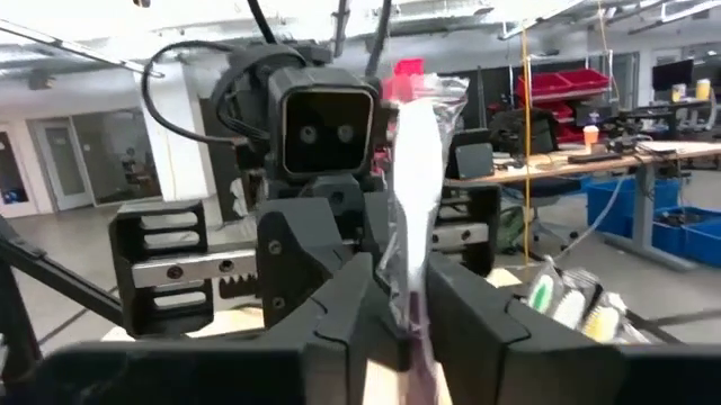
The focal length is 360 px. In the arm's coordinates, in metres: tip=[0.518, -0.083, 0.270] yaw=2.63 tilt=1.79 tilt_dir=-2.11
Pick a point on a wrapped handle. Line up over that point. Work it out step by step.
Wrapped handle: at (408, 253)
Where the gripper would land: (397, 265)
Gap right in the image ~ 0.003 m
Gap up in the image ~ -0.007 m, after correcting for the viewing angle (in raw pixels, the point is above the landing spot)
Image right, in the arm's axes = (cos(yaw), sin(yaw)) = (cos(2.63), sin(2.63)) = (-0.872, 0.490)
Image up, in the arm's axes = (-sin(yaw), cos(yaw)) = (-0.490, -0.872)
Move = gap right * image right + gap up * image up = 0.003 * (-0.872, 0.490) + (-0.007) * (-0.490, -0.872) = (0.001, 0.008) m
Target = tip + move = (0.518, -0.083) + (0.001, 0.008) = (0.519, -0.075) m
Length of the move = sqrt(0.001**2 + 0.008**2) = 0.008 m
Lined up before moving (within 0.02 m)? 0.008 < 0.02, so yes
